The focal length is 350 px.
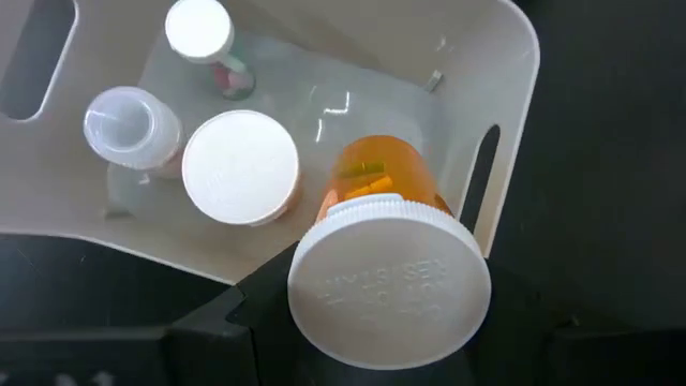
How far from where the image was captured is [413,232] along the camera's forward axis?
70 mm

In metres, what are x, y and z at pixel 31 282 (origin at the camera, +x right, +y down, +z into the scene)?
(-0.182, 0.050, 0.199)

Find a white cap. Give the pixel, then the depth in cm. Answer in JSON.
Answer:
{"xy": [388, 281], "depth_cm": 7.3}

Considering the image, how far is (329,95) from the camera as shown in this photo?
0.200 meters

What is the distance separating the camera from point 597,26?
0.215 m

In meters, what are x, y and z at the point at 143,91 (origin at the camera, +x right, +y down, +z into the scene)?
(-0.081, -0.042, 0.138)

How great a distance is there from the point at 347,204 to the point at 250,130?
0.068 meters

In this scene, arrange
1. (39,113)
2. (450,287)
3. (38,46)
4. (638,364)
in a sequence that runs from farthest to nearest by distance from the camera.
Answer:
(38,46) > (39,113) > (450,287) > (638,364)

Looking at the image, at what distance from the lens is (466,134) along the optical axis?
174mm

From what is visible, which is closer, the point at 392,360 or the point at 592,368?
the point at 592,368

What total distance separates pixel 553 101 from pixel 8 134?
274mm

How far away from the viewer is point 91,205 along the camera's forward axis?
171 millimetres

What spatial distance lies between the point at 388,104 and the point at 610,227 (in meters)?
0.154

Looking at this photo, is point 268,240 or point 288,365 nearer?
point 288,365

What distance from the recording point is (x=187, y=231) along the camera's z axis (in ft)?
0.635

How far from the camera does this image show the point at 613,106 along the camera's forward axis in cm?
21.3

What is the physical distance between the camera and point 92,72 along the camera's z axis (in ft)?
0.526

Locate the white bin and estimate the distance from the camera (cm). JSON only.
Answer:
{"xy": [504, 64], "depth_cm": 14.0}

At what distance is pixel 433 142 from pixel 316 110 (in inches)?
2.75
